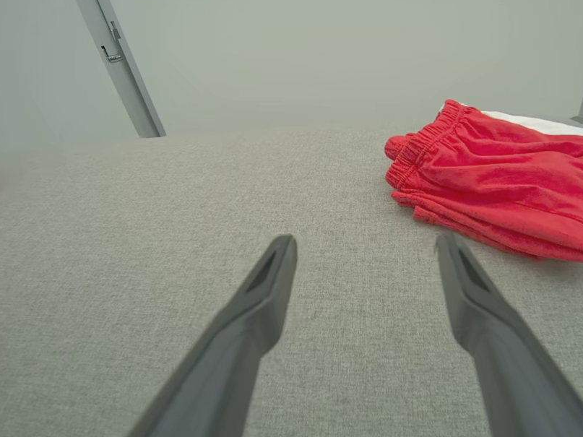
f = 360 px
Estimate how far from the lens pixel [170, 271] is. Give it in inches. Round it. Just the number.
11
Estimate how far from the lens pixel [544, 330] is. Give it in inches. Round it. Just the number.
7
Estimate how far from the lens pixel [387, 107] is. Give it in inches. Round it. Just the number.
28
Estimate how far from the lens pixel [504, 10] is. Give it in inches. Round it. Just the number.
22
